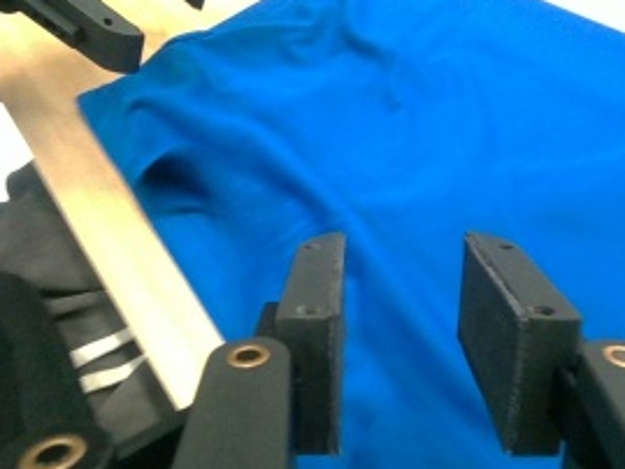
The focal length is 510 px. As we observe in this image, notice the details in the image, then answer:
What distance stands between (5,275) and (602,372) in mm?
350

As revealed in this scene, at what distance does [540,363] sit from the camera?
0.238 feet

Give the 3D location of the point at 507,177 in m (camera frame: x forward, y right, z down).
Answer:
(0.184, 0.074, -0.021)

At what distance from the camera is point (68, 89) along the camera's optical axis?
309 millimetres

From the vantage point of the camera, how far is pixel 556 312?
0.072m

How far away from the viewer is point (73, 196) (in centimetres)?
24.6

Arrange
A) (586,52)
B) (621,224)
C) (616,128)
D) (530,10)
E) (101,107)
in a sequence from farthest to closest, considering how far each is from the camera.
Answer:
(101,107)
(530,10)
(586,52)
(616,128)
(621,224)

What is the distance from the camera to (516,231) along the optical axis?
17.0cm

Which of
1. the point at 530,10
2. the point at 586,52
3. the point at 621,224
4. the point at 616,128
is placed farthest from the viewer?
the point at 530,10

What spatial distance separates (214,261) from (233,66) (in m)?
0.128

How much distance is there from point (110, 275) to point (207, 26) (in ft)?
0.578

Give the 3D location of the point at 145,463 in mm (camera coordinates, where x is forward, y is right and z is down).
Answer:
(65, -21, 29)

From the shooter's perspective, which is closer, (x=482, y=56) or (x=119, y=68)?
(x=119, y=68)

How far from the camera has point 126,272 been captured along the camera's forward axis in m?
0.207

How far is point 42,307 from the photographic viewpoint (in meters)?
0.298

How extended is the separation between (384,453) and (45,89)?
0.292m

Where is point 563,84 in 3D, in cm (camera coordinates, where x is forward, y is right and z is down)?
(20.6, 10.7, -6.4)

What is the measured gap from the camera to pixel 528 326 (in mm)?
71

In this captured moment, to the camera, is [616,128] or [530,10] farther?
[530,10]

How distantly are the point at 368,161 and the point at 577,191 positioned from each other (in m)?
0.081

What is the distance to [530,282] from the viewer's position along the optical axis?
0.081 metres

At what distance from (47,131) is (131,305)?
0.143 metres

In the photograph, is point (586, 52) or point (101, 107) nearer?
point (586, 52)
